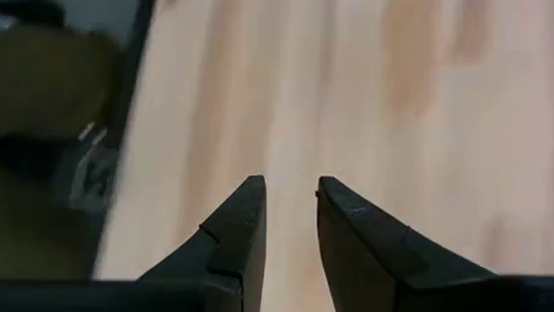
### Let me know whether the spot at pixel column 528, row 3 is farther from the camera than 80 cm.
No

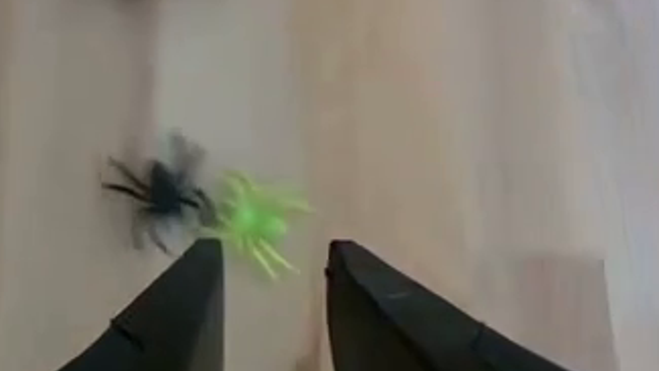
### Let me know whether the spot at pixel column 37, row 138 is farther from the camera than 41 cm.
No

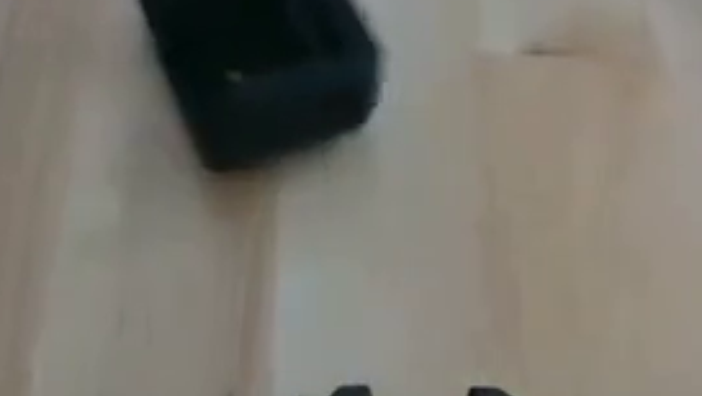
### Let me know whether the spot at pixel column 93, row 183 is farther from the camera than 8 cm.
Yes

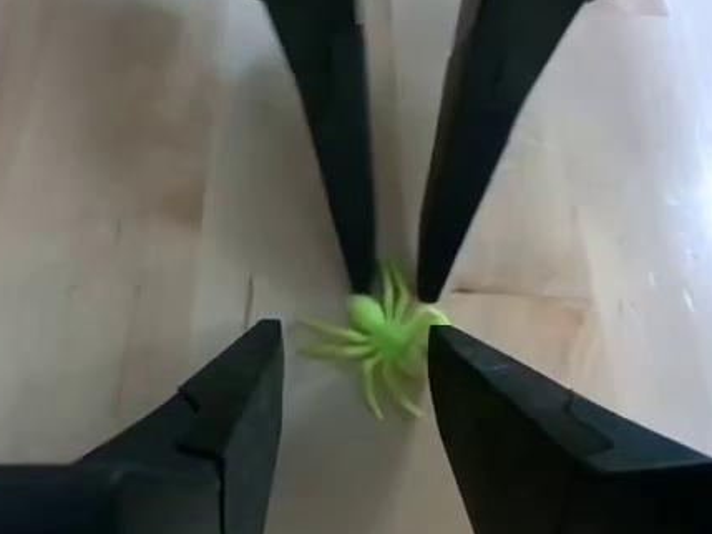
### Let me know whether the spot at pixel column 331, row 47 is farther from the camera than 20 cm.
No

